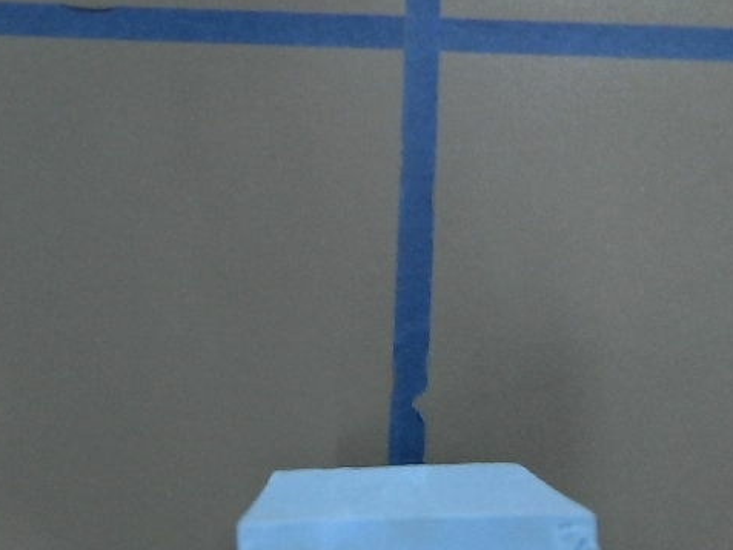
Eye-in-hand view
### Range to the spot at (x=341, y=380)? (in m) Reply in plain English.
The spot at (x=341, y=380) sits 0.192 m from the camera.

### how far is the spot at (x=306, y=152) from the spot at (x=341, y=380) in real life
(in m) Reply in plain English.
Measured in 3D, the distance from the spot at (x=341, y=380) to the spot at (x=306, y=152) is 0.064 m.

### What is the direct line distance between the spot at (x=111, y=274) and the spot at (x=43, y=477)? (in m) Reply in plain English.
The vector from the spot at (x=111, y=274) to the spot at (x=43, y=477) has a length of 0.057 m.

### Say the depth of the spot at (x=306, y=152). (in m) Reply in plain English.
The camera's distance to the spot at (x=306, y=152) comes out to 0.199 m.

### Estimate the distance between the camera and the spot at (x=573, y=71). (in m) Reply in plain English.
The photo places the spot at (x=573, y=71) at a depth of 0.203 m.

